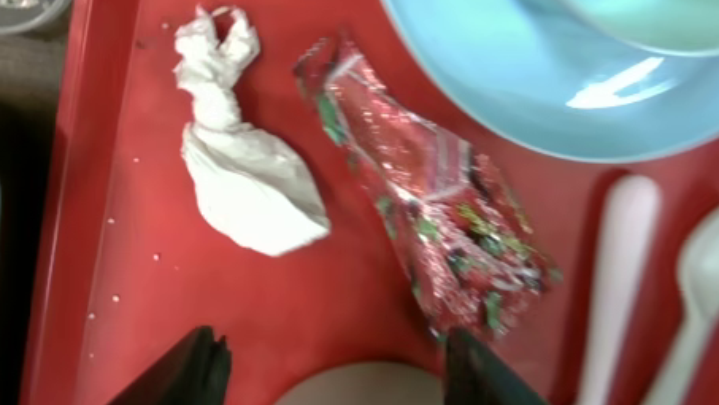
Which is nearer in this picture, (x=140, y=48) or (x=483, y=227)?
(x=140, y=48)

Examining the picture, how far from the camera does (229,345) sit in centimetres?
19.9

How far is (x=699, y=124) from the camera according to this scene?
0.612 feet

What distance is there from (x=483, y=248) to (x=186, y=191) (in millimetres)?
112

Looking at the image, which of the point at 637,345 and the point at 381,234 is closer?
the point at 381,234

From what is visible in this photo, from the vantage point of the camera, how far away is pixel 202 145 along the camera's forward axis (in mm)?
156

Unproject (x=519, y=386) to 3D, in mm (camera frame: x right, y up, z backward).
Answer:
(22, -25, -73)

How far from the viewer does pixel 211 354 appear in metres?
0.09

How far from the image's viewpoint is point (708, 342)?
23.7 centimetres

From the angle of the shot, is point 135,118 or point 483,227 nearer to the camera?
point 135,118

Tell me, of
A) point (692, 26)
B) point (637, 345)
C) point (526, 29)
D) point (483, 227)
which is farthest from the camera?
point (637, 345)

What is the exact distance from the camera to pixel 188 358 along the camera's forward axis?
3.11 inches

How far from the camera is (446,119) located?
0.19m

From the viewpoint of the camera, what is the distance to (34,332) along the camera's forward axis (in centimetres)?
16.9

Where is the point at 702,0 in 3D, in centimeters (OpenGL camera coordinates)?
(10.3, 6.0, -15.4)

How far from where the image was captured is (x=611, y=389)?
23.9cm

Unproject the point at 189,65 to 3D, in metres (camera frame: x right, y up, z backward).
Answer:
(-0.053, 0.042, -0.155)

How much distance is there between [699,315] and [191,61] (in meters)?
0.23

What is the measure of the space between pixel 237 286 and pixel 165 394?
12.6 cm

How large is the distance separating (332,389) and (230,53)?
0.12 m

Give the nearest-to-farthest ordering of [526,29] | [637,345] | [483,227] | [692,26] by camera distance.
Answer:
1. [692,26]
2. [526,29]
3. [483,227]
4. [637,345]

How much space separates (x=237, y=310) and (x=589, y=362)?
0.494ft

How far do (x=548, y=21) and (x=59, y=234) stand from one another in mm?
178
